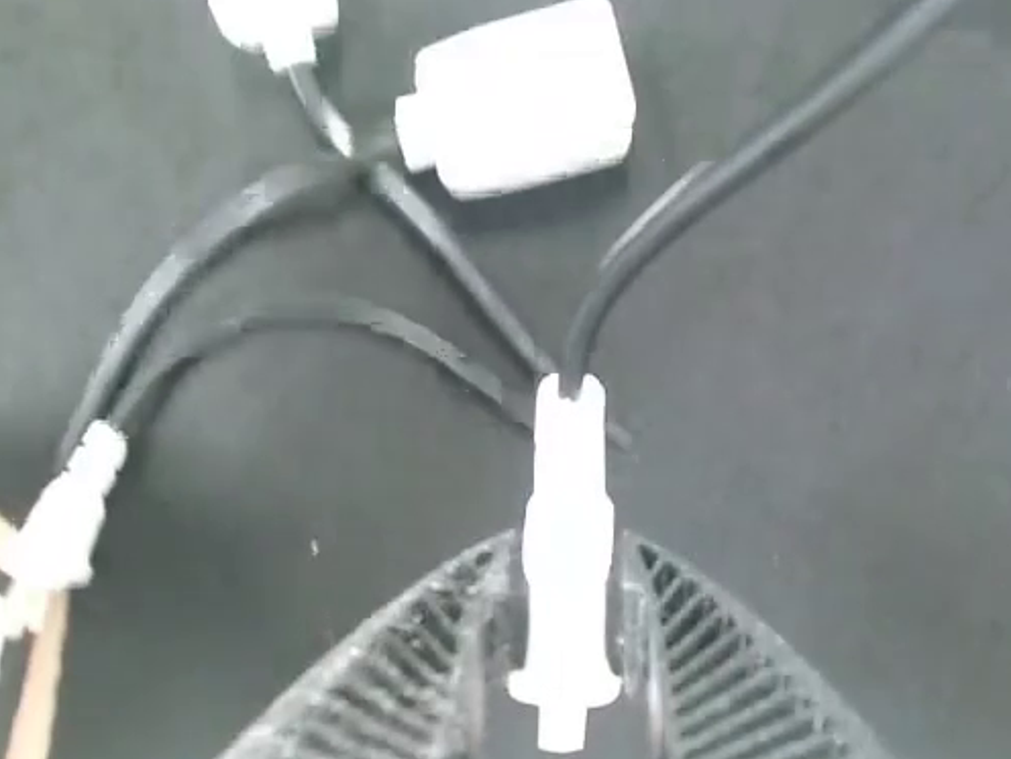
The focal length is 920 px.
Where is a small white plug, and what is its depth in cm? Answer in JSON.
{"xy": [565, 678], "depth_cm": 12.4}
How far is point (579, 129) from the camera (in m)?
0.23
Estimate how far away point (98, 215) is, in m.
0.24
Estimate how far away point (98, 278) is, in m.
0.24
